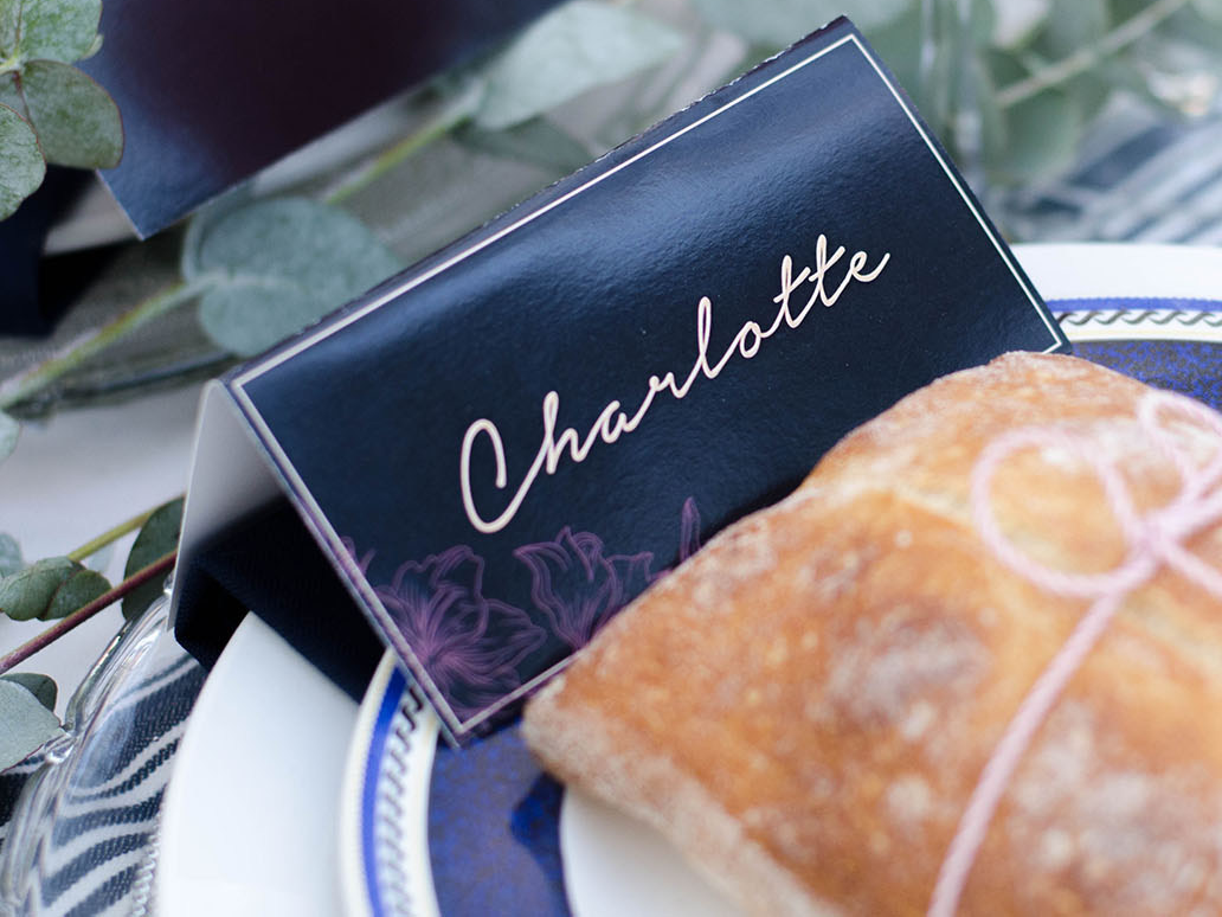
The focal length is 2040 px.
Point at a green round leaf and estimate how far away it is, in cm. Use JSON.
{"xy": [281, 269], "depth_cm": 29.1}
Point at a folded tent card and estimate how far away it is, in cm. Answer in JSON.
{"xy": [599, 384], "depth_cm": 23.5}
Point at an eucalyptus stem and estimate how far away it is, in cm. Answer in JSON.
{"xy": [1098, 49], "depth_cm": 36.0}
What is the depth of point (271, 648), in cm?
23.6
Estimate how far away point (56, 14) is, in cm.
23.8
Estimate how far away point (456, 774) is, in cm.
22.9
